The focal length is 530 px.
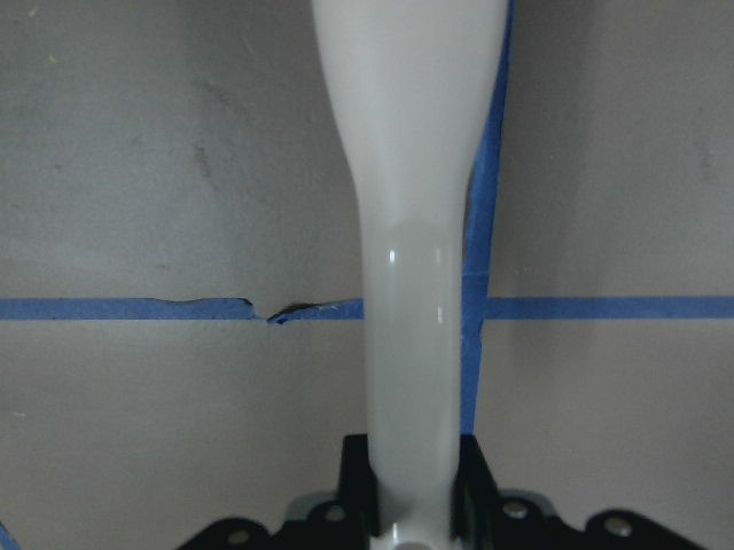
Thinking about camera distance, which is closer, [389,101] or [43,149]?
[389,101]

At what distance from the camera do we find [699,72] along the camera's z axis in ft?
0.514

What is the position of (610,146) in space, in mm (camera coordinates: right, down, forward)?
(77, -42, 168)

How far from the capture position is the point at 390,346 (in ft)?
0.438

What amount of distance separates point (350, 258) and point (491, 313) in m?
0.058

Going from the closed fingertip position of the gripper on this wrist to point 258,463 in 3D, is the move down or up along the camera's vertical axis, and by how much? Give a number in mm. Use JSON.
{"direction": "down", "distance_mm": 29}

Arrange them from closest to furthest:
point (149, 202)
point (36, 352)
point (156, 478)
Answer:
1. point (149, 202)
2. point (36, 352)
3. point (156, 478)

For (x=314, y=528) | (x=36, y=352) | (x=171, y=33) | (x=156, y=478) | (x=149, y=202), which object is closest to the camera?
(x=314, y=528)

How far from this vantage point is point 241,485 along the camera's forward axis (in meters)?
0.257

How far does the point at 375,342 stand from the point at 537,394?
114mm

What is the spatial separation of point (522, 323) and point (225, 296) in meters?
0.114

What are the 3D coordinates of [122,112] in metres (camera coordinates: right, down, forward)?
(-0.078, -0.052, 0.169)

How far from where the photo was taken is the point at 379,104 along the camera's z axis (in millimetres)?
118

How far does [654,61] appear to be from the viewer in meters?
0.155

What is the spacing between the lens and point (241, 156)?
0.175m

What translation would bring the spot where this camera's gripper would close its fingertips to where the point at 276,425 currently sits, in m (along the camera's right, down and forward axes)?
(-0.053, 0.008, 0.075)

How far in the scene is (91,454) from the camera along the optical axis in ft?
0.816

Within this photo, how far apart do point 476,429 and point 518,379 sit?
0.032 meters

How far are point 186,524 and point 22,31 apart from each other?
0.231 m

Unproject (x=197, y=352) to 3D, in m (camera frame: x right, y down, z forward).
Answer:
(-0.069, 0.031, 0.216)

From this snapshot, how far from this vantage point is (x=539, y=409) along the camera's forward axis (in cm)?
22.5

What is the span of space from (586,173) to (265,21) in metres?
0.110

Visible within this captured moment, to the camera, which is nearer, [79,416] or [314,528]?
[314,528]

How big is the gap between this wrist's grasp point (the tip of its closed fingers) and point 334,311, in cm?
6.7

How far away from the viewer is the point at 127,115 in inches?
6.65

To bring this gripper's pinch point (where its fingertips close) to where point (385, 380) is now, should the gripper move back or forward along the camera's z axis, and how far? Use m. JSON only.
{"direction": "back", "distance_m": 0.025}

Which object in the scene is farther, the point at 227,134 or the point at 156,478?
the point at 156,478
